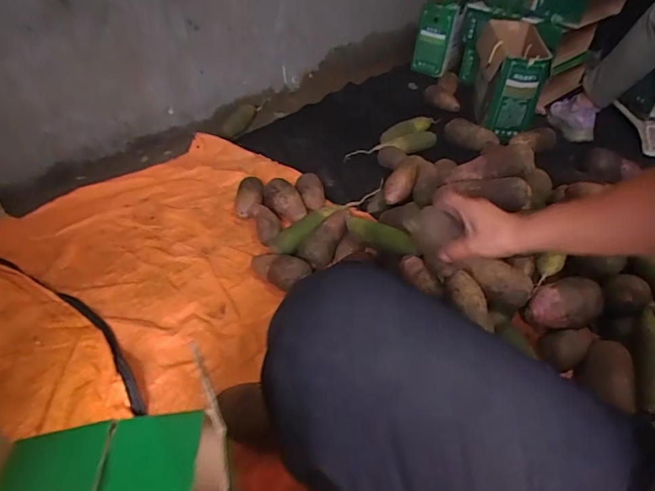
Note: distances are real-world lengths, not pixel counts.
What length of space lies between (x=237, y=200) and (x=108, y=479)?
2.758ft

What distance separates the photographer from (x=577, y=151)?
56.33 inches

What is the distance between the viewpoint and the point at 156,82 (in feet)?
4.141

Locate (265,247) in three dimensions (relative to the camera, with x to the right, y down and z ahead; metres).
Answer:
(-0.140, 0.004, 0.993)

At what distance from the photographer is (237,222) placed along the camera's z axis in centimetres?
108.4

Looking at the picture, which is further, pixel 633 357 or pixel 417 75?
pixel 417 75

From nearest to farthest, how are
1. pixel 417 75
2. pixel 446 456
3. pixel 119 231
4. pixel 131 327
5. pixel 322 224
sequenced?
pixel 446 456 < pixel 131 327 < pixel 322 224 < pixel 119 231 < pixel 417 75

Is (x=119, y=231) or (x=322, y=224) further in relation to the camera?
(x=119, y=231)

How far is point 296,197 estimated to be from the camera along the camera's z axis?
108.3 cm

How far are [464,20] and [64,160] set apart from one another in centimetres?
155.4

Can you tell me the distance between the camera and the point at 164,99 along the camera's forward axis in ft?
4.286

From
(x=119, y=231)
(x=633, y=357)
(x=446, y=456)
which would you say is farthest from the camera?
(x=119, y=231)

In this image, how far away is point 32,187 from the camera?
116.2cm

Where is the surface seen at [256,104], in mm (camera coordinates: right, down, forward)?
(-241, -483, 1514)

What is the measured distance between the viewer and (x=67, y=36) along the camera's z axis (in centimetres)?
104.5

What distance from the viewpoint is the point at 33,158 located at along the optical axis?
3.686 feet

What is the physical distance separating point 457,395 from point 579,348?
1.927 feet

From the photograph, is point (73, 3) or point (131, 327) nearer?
point (131, 327)

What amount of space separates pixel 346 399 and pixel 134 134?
4.014 feet

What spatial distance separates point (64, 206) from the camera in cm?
111.6

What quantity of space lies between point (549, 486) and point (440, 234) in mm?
364

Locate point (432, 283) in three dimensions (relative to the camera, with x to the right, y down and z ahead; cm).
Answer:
(19.5, 7.1, 82.6)

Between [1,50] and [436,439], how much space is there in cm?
117.9
